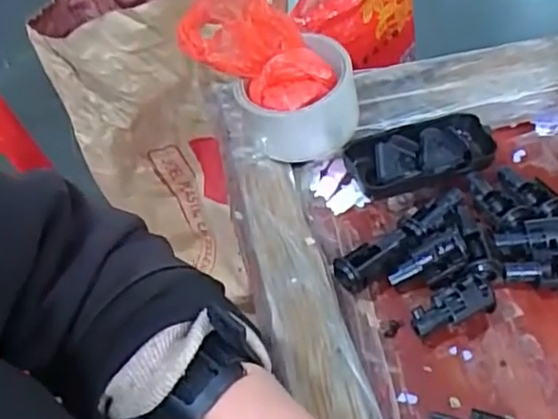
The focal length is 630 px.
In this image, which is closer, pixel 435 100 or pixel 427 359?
pixel 427 359

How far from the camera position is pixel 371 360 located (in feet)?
1.259

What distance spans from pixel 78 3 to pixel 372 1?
458 mm

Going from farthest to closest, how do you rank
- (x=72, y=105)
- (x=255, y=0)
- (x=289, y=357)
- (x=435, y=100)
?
(x=72, y=105)
(x=435, y=100)
(x=255, y=0)
(x=289, y=357)

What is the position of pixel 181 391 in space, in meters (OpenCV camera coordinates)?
(-0.039, 0.074, 0.263)

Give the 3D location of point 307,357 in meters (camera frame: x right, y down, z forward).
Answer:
(0.017, 0.087, 0.376)

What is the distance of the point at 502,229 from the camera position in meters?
0.419

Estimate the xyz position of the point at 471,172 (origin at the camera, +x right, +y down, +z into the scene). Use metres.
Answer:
(0.141, -0.027, 0.457)

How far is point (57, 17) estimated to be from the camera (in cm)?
97.0

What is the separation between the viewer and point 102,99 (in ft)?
2.776

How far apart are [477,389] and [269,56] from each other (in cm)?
26.3

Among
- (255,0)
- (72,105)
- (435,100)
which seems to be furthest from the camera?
(72,105)

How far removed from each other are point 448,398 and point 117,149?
0.700 meters

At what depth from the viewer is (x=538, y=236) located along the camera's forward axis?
1.348 ft

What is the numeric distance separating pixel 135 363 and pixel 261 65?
256 millimetres

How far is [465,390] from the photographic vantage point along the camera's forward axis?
0.367 meters

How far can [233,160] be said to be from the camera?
0.482 metres

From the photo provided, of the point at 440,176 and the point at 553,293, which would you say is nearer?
the point at 553,293

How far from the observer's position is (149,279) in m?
0.290

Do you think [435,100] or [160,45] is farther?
[160,45]

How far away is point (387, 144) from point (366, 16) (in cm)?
39.2

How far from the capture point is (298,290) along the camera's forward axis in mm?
396

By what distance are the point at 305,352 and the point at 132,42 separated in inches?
20.36
